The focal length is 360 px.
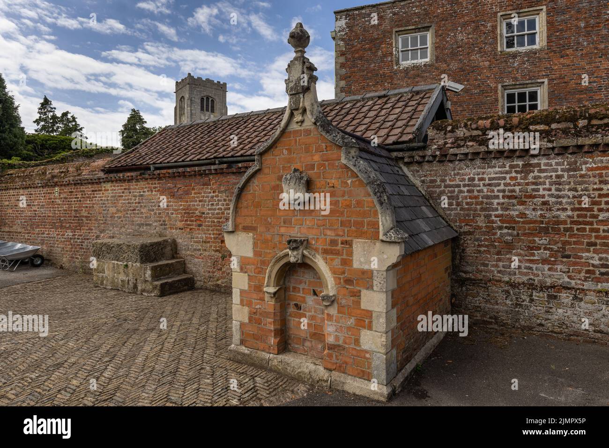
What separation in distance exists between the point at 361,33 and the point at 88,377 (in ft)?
55.5

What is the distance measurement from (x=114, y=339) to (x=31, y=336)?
1693 millimetres

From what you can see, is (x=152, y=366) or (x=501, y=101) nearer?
(x=152, y=366)

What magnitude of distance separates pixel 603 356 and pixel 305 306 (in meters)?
4.63

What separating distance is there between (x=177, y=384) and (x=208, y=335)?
1.85 m

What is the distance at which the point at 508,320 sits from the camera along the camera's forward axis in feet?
21.2

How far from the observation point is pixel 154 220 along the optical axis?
11234 mm

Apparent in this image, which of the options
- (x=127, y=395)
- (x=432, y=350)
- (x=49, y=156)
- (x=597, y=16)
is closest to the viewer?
(x=127, y=395)

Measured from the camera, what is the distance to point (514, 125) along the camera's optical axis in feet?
20.5

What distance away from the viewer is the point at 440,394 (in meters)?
4.48

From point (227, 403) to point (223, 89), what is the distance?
2286 inches

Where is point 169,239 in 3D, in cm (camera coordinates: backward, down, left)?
(-1070, 46, 403)

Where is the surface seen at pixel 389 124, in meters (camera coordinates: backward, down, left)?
(-7.93, -2.20, -1.89)

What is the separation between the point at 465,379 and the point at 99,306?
801 cm

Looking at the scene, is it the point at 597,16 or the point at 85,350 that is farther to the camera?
the point at 597,16

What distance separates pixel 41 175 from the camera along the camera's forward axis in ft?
47.2

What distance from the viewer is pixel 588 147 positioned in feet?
18.9

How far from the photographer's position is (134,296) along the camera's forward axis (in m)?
9.46

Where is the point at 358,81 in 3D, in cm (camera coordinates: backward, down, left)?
(-1666, -663, -250)

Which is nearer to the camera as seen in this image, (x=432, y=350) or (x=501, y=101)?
(x=432, y=350)

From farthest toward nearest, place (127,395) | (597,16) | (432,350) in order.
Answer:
1. (597,16)
2. (432,350)
3. (127,395)

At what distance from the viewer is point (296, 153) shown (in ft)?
16.4

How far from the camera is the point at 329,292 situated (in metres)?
4.67
